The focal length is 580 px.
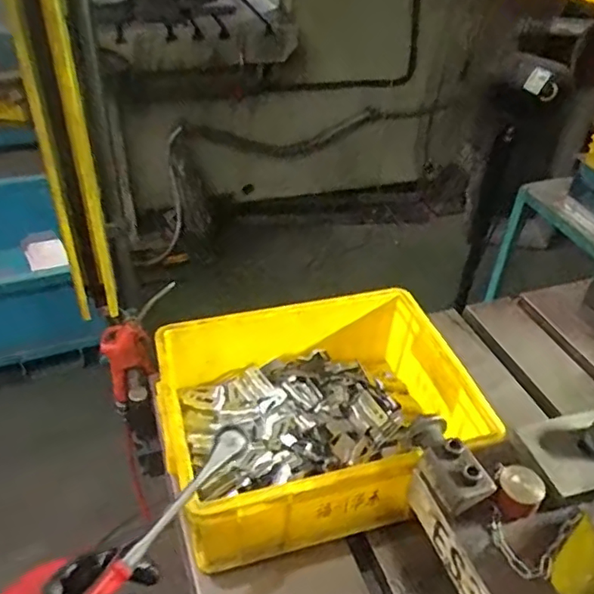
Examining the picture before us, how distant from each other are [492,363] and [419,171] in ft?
6.619

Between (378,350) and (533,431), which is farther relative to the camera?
(378,350)

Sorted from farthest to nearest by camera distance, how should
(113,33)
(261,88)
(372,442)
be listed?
1. (261,88)
2. (113,33)
3. (372,442)

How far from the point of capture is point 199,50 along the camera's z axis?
2173 mm

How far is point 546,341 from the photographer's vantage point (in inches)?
34.73

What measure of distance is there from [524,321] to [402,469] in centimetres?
43.1

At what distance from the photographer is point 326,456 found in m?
0.691

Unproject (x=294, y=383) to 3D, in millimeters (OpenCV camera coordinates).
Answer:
(-4, 115, 772)

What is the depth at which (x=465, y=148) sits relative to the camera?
204.0 centimetres

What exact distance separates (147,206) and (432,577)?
2182mm

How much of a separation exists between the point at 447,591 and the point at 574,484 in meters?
0.170

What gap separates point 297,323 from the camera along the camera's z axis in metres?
0.756

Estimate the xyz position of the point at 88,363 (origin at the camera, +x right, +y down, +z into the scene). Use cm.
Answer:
(-79.5, 25.5, 222.2)

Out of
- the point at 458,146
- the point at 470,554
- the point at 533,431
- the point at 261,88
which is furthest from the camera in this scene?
the point at 261,88

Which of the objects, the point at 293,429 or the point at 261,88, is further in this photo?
the point at 261,88

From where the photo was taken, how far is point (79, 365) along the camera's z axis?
2209mm

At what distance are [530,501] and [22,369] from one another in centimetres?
212.3

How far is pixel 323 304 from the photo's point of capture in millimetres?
757

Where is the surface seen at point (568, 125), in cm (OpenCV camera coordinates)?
(100.6, -63.7, 215.7)

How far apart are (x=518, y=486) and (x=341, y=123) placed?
241.9cm

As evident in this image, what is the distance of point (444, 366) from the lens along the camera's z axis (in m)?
0.700

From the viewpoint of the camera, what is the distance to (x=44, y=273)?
1.873 m

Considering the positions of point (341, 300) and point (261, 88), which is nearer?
point (341, 300)
